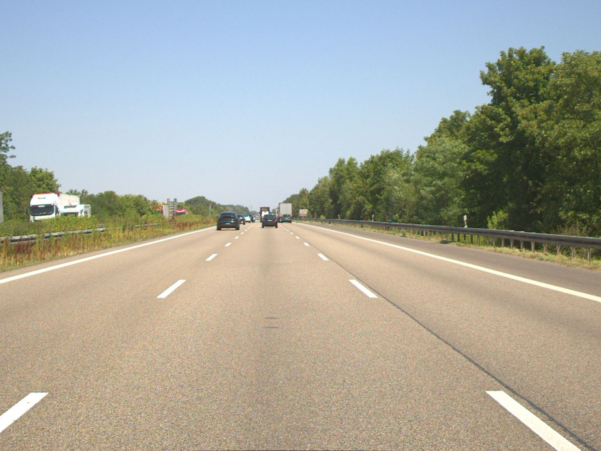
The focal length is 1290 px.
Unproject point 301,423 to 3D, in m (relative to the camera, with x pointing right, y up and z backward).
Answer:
(0.00, -1.41, -9.23)

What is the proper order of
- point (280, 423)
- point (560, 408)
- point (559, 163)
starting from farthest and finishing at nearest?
point (559, 163) > point (560, 408) > point (280, 423)

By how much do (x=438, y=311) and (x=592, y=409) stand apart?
972 centimetres

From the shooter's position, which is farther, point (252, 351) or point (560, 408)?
point (252, 351)

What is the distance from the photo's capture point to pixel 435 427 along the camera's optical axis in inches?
363

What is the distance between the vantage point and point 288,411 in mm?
9785

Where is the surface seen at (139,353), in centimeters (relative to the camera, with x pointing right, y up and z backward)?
(-173, -136, -1380)

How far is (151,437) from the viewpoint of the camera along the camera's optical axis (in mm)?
8666

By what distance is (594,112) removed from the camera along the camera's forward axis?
53066mm

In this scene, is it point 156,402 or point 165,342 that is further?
point 165,342

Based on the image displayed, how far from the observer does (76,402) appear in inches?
404

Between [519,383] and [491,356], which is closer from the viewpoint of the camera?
[519,383]

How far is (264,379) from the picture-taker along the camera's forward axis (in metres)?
11.7

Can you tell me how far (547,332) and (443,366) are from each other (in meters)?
4.17

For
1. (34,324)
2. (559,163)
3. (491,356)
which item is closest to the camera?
(491,356)

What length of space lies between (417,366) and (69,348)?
13.0ft

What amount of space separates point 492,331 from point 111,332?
485 centimetres

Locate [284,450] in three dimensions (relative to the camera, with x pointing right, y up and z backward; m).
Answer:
(-0.10, -1.43, -8.21)

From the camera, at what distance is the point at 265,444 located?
8459 millimetres

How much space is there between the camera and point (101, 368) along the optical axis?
1240cm

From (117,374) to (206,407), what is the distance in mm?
2143

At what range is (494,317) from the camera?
18.7 m

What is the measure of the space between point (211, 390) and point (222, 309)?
8997 millimetres
